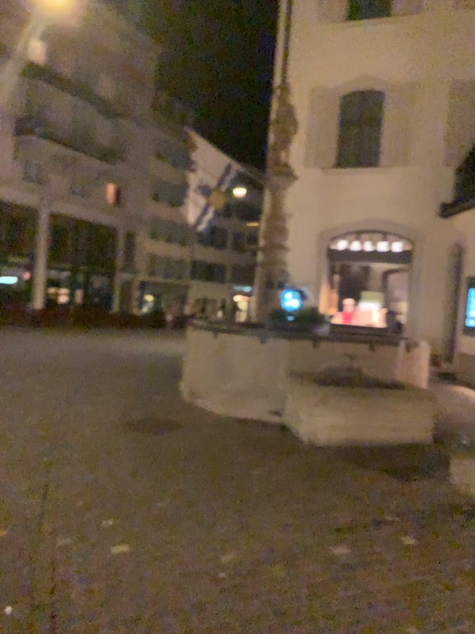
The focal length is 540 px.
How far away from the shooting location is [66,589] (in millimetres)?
2799

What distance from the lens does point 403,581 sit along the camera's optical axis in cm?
300

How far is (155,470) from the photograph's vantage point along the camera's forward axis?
15.0 feet

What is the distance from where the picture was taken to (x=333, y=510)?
3.93m

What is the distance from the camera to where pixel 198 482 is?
436cm

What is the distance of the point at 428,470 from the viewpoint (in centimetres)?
490

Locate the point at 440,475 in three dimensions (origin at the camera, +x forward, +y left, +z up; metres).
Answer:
(4.77, -1.81, -1.47)

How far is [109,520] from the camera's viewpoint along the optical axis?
3.61m

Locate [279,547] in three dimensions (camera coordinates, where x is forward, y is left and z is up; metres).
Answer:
(3.32, -0.27, -1.47)

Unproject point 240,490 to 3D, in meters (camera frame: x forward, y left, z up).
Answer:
(4.24, -0.03, -1.43)

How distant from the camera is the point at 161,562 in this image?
3088 mm

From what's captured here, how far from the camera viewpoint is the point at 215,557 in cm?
316

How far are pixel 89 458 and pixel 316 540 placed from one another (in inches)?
87.6

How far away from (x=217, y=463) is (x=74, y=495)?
4.41 ft
